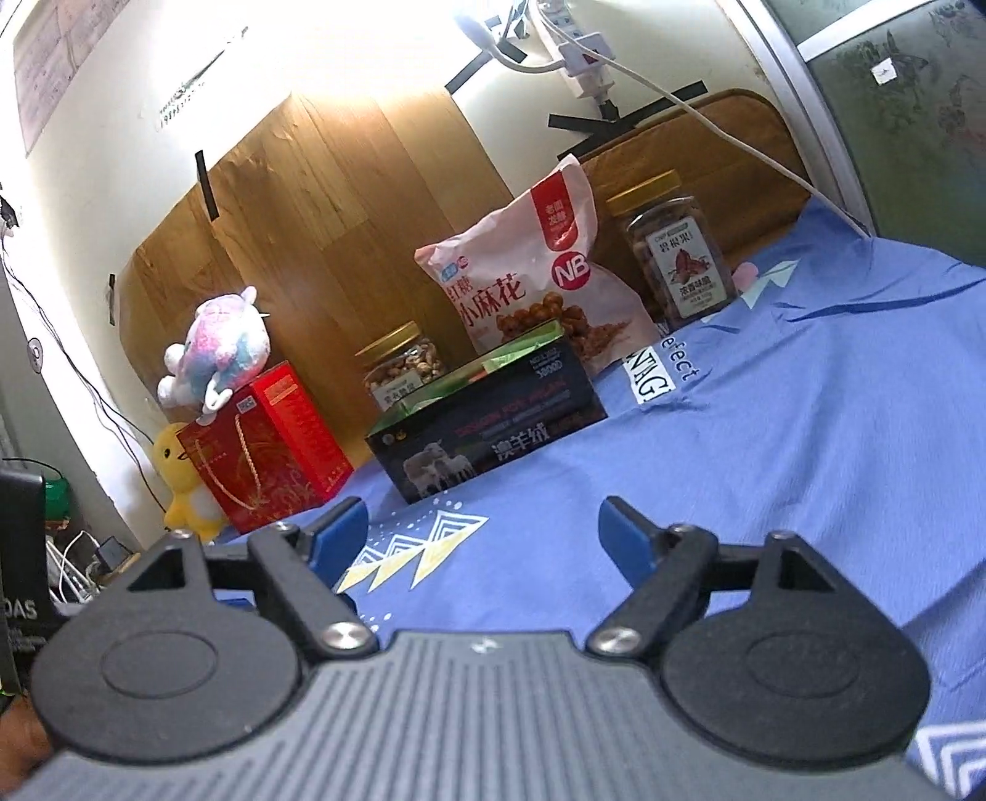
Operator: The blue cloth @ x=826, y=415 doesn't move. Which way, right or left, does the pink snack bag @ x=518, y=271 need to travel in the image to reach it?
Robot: right
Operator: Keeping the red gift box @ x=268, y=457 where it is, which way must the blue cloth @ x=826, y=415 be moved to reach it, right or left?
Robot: left
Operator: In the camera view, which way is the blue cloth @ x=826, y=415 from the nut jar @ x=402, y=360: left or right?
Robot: right
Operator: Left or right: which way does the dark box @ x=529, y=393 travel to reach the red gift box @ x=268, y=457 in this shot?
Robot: left
